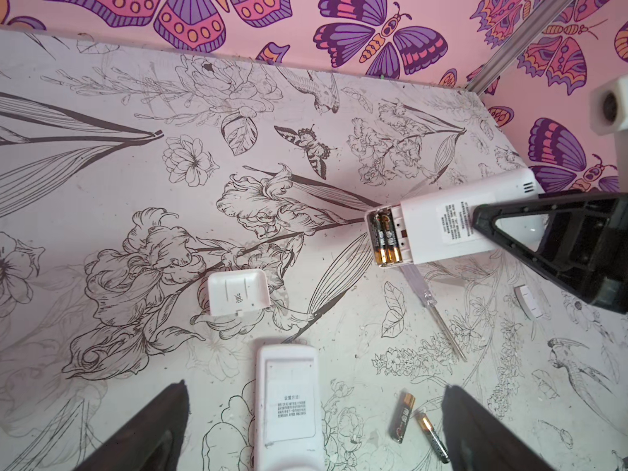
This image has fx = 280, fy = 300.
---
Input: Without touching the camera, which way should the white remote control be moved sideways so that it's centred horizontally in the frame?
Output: left
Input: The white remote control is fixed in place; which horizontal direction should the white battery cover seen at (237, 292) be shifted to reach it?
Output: right
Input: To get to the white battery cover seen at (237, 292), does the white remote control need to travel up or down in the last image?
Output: down
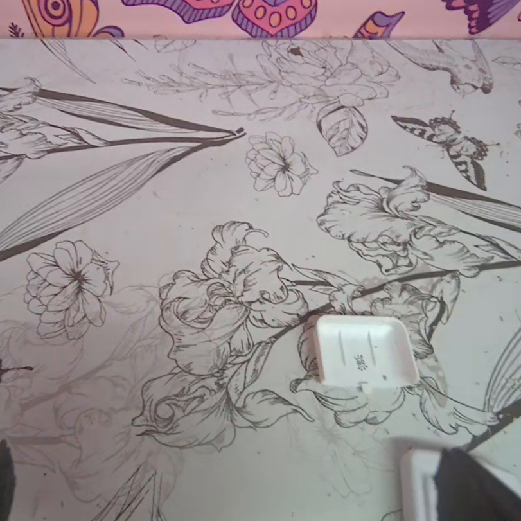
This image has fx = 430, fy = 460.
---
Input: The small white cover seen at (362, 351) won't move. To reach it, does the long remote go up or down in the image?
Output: up
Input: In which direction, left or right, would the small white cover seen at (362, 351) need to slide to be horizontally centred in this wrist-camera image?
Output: left
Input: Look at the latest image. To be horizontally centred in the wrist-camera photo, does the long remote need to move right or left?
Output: left
